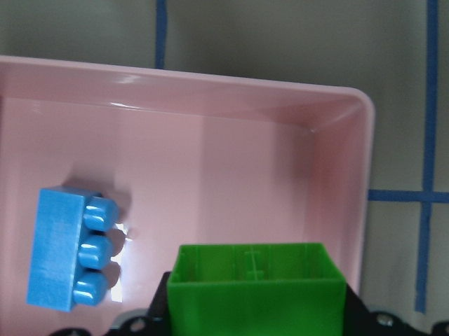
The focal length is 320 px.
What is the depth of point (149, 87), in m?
0.222
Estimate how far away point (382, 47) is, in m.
0.295
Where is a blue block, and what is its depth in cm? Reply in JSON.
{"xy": [74, 259], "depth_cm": 26.5}
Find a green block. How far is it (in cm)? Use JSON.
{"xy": [257, 290], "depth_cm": 11.9}
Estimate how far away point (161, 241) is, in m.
0.298
